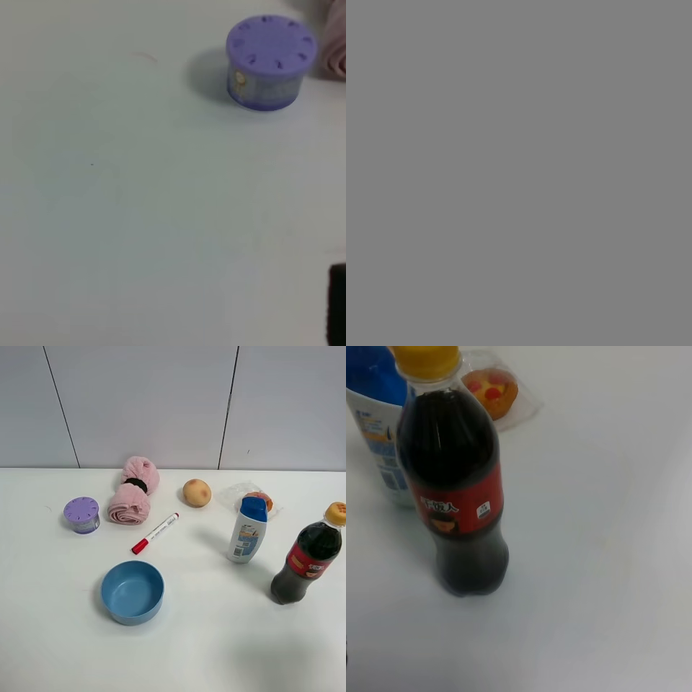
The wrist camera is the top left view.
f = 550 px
How far are point (221, 233) and point (125, 3) from each other (m)? Number only.
0.299
How far are point (107, 138) and the jar seen at (270, 59) from each other (m)? Number only.
0.150
How far are point (201, 68) and point (253, 247) from each other (m)? Number only.
0.197
